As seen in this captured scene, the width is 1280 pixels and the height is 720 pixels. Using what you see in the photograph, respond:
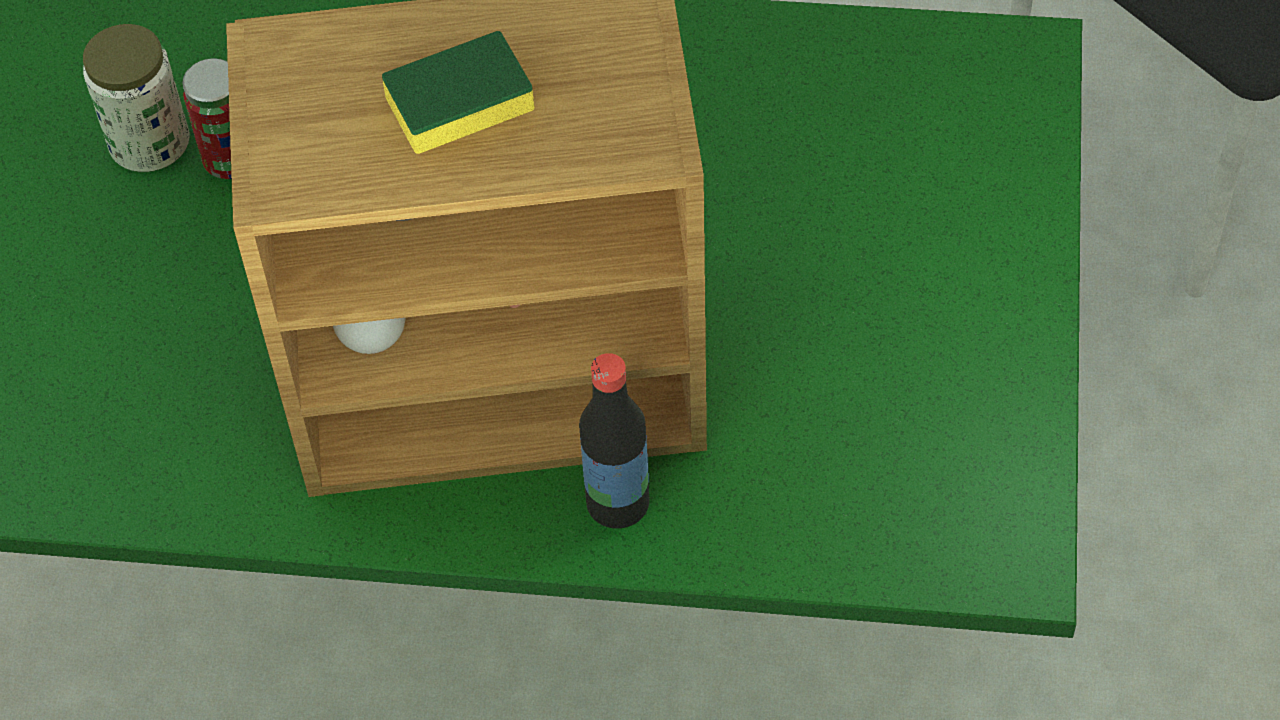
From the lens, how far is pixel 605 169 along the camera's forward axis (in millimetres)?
2014

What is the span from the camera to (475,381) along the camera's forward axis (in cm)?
223.5

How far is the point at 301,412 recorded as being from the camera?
87.75 inches

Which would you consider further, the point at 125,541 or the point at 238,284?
the point at 238,284

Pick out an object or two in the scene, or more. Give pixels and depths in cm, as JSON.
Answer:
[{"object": "jar", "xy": [135, 97], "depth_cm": 246.9}, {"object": "sponge", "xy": [458, 91], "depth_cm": 202.3}]

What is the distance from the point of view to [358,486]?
234.8 centimetres

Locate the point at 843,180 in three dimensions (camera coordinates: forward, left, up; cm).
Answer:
(254.1, -20.9, 18.5)

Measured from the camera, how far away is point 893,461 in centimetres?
235.5

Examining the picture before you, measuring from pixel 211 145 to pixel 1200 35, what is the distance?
1.307m

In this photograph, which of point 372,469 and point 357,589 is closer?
point 372,469

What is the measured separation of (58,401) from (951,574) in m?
0.883

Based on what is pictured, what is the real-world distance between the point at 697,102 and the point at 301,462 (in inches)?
23.91

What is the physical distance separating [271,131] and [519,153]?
208mm

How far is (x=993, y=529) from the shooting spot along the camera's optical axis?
7.582ft

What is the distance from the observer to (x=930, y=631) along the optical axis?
10.427 ft

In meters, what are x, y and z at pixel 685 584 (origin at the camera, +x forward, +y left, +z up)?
(2.288, -0.042, -0.208)

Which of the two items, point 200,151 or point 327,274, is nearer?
point 327,274

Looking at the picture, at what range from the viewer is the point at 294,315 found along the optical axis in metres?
2.112
